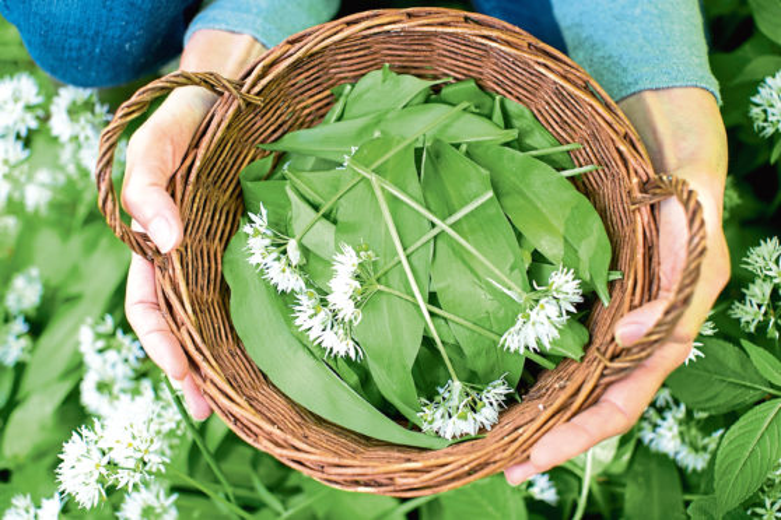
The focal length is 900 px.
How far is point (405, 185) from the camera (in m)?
0.501
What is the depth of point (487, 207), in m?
0.498
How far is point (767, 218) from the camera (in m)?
0.646
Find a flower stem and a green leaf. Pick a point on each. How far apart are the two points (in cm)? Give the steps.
Flower stem: pixel (410, 273), depth ≈ 48.5 cm
Green leaf: pixel (384, 309), depth ≈ 49.2 cm
Difference across the image ≈ 2.5 cm
Depth difference = 49.2 - 48.5 = 0.7 cm
Total distance = sqrt(difference across the image^2 + depth difference^2) = sqrt(2.5^2 + 0.7^2) = 2.6 cm
